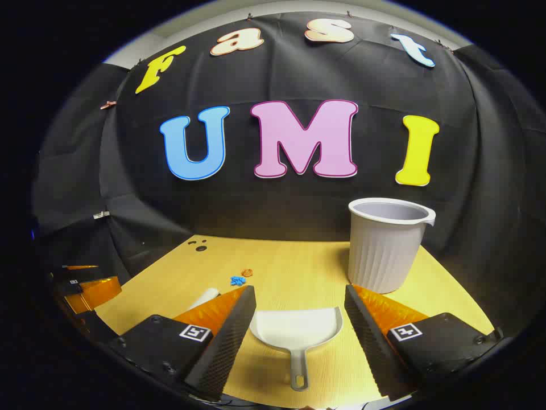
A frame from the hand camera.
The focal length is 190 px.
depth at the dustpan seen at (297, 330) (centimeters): 30.7
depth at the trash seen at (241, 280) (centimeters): 50.5
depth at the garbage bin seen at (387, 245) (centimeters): 33.4
